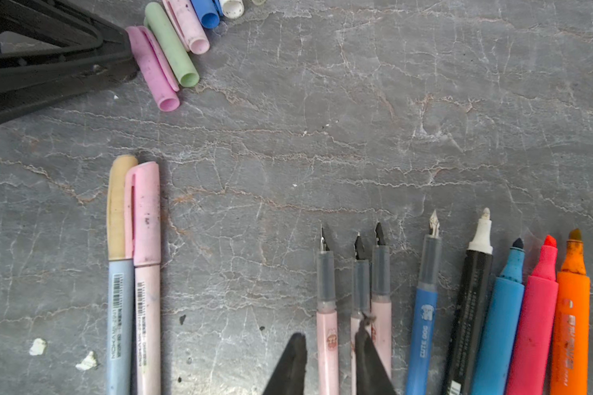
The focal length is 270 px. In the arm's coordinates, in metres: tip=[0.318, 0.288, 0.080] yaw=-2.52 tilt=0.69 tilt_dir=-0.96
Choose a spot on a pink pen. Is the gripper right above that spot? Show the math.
Pink pen: pixel (327, 317)
Going straight down, the gripper lands at: (326, 318)
Gap right in the picture ≈ 0.001 m
Gap up in the picture ≈ 0.000 m
Picture right, in the arm's axes = (cos(yaw), sin(yaw)) = (cos(-2.52), sin(-2.52)) = (-0.813, -0.582)
Picture up, in the arm's axes = (-sin(yaw), cos(yaw)) = (0.582, -0.813)
Move = gap right * picture right + gap up * picture up = 0.001 * (-0.813, -0.582) + 0.000 * (0.582, -0.813) = (-0.001, -0.001) m
New position = tip + move = (0.318, 0.288) + (-0.001, -0.001) = (0.317, 0.287) m
Distance to move = sqrt((-0.001)^2 + (-0.001)^2) = 0.001 m
Lined up (within 0.02 m)? 0.001 < 0.02, so yes
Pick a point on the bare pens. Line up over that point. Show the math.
Bare pens: pixel (425, 317)
Going straight down, the gripper lands at: (326, 318)
Gap right in the picture ≈ 0.057 m
Gap up in the picture ≈ 0.001 m
Picture right, in the arm's axes = (cos(yaw), sin(yaw)) = (cos(-2.52), sin(-2.52)) = (-0.813, -0.582)
Picture up, in the arm's axes = (-sin(yaw), cos(yaw)) = (0.582, -0.813)
Move = gap right * picture right + gap up * picture up = 0.057 * (-0.813, -0.582) + 0.001 * (0.582, -0.813) = (-0.046, -0.034) m
New position = tip + move = (0.318, 0.288) + (-0.046, -0.034) = (0.272, 0.254) m
Distance to move = sqrt((-0.046)^2 + (-0.034)^2) = 0.057 m
Lined up before moving (within 0.02 m)? 0.057 >= 0.02, so no
